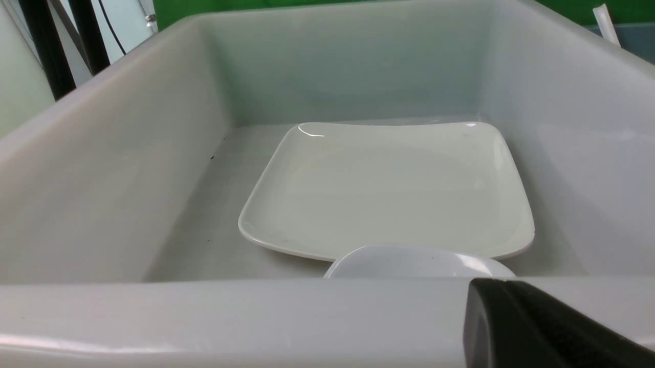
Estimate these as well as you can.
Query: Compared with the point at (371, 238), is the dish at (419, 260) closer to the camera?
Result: yes
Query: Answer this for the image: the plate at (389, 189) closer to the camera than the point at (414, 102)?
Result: yes
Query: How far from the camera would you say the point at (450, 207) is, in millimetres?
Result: 425 millimetres
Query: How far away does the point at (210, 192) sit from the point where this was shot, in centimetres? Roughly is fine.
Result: 48 centimetres
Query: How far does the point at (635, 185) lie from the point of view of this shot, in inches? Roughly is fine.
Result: 11 inches
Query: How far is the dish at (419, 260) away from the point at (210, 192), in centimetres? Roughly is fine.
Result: 25 centimetres
